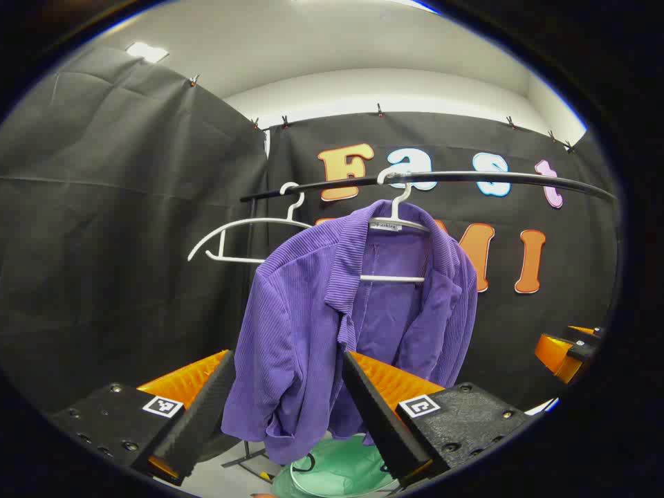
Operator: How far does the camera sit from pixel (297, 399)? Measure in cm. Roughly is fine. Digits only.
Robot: 26
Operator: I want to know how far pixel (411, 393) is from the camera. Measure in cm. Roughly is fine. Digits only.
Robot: 8
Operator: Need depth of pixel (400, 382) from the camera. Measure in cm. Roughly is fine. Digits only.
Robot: 10
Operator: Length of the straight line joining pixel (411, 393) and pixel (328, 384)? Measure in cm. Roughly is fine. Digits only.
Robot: 24
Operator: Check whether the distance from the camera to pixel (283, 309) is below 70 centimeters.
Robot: Yep
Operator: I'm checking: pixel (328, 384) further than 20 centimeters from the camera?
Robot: Yep
